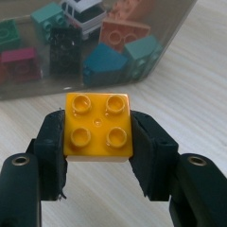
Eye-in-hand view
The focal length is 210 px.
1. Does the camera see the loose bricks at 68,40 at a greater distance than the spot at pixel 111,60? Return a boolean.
false
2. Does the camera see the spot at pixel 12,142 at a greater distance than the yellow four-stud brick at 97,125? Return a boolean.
true
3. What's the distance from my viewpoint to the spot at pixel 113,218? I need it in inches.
Around 6 in.
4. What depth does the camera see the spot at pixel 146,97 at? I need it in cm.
22 cm or so.
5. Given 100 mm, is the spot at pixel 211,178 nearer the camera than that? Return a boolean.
true
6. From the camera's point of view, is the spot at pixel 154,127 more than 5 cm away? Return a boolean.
true
